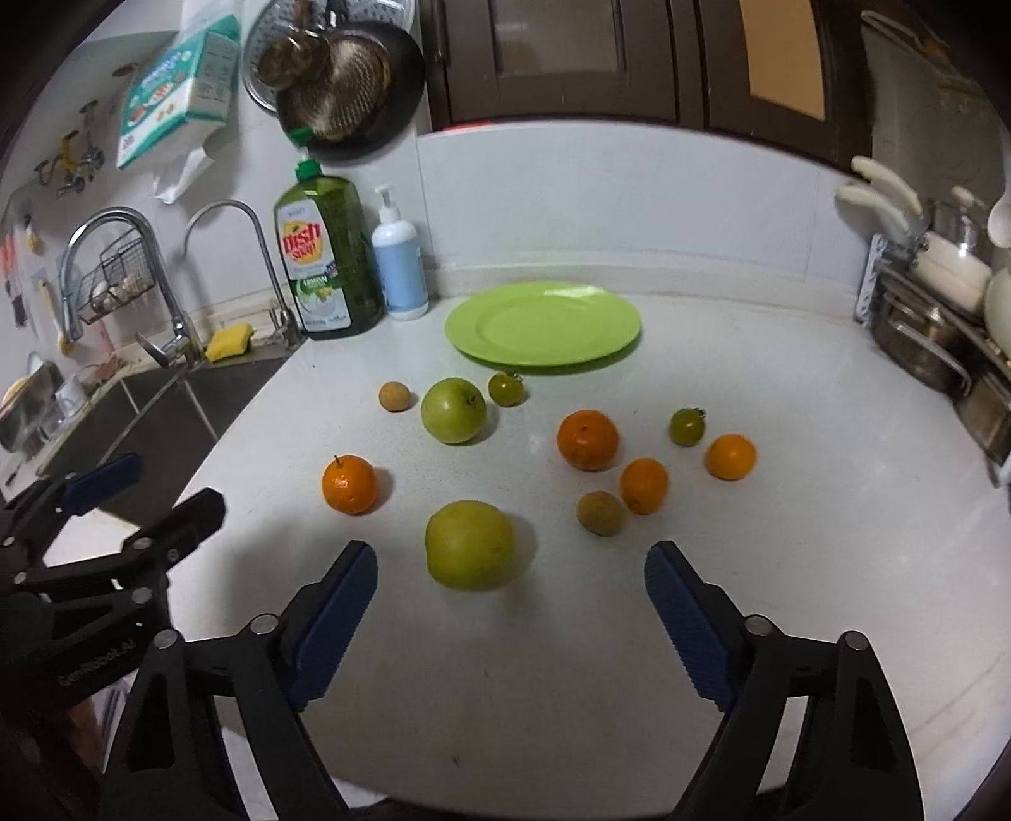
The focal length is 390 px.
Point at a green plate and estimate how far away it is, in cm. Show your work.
Pixel: (524, 323)
Opposite edges: (445, 324), (640, 324)
Apparent size = 640 - 445 = 195 px
Physical size ~ 21.9 cm
Depth = focal length * physical size / apparent size = 390 * 21.9 / 195 = 43.8 cm
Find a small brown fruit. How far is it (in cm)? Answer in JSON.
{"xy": [395, 397], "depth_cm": 33.3}
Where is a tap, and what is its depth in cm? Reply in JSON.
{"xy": [184, 343], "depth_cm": 52.0}
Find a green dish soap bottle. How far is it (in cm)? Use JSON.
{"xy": [317, 218], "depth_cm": 37.2}
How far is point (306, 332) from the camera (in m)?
0.48
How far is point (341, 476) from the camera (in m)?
0.24
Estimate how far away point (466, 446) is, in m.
0.30
